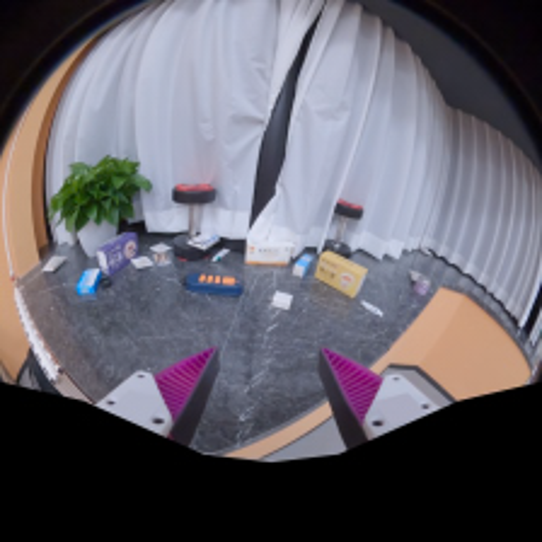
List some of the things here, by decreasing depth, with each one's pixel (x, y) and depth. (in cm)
black red stool: [347, 211], 84.8 cm
white orange box: [257, 252], 79.5 cm
blue box: [303, 264], 78.6 cm
yellow box: [335, 269], 72.9 cm
black red stool: [194, 197], 64.3 cm
dark blue case: [192, 284], 59.4 cm
purple box: [114, 255], 57.6 cm

